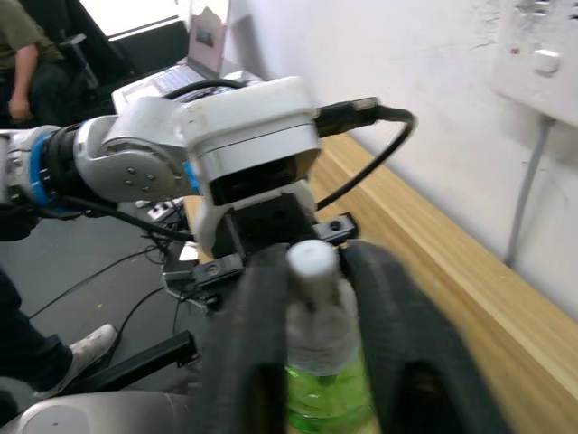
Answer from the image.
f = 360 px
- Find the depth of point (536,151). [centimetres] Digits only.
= 29
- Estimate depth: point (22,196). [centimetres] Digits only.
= 25
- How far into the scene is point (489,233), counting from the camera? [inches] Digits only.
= 15
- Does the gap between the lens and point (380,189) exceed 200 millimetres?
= Yes.
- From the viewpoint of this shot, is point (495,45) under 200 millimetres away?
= No.
